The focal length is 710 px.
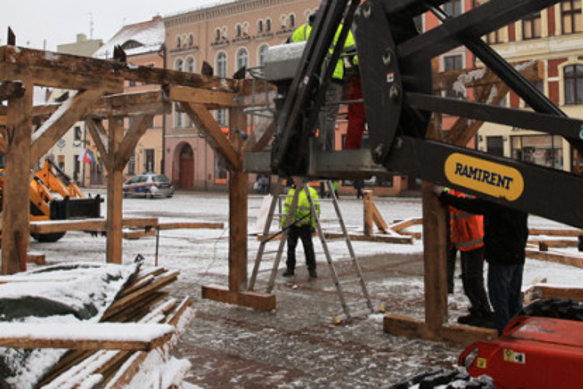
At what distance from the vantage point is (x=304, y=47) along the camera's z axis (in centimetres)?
498

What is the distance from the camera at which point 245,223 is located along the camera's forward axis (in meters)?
8.82

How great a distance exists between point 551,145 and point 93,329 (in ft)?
97.0

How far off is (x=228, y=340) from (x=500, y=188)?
14.4 feet

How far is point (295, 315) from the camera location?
8.47m

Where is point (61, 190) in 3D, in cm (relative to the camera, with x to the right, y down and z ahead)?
(-532, -15, 1689)

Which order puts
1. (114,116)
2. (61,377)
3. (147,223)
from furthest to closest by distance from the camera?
(147,223), (114,116), (61,377)

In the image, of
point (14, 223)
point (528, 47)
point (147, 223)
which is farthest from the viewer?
point (528, 47)

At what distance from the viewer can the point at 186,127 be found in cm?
5334

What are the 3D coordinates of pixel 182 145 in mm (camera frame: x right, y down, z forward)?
(-8165, -3828, 53939)

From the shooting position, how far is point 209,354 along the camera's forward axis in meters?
6.88

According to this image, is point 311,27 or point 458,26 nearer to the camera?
point 458,26

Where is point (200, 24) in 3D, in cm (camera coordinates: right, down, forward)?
(-703, -1331, 5435)

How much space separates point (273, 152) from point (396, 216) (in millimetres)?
20418

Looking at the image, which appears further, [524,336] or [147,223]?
[147,223]

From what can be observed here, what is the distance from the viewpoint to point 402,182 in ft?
134

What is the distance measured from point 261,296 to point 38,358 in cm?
543

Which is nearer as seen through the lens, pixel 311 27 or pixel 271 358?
pixel 311 27

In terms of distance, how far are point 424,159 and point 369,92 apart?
52 centimetres

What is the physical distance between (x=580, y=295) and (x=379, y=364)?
2852 millimetres

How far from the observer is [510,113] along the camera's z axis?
3.43 m

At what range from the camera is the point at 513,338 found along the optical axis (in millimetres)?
3612

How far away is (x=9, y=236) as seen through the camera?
23.3 feet
